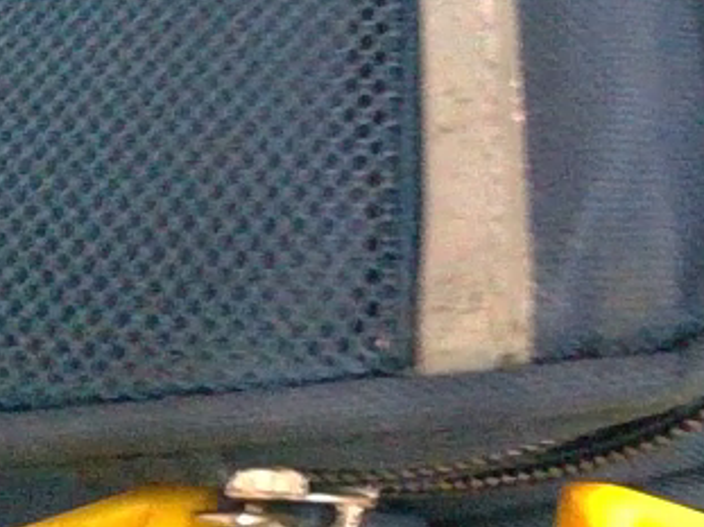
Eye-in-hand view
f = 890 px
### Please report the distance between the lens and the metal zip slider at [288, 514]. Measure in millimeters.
85 millimeters.

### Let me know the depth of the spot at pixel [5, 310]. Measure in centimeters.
Looks like 8.2 centimeters.

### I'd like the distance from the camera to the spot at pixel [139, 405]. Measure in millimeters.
I'd estimate 77 millimeters.

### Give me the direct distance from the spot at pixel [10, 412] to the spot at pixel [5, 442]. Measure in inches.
Straight line: 0.1 inches.

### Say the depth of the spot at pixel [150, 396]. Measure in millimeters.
Depth: 78 millimeters.

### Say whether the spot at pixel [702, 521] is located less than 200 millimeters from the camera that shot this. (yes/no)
Yes.

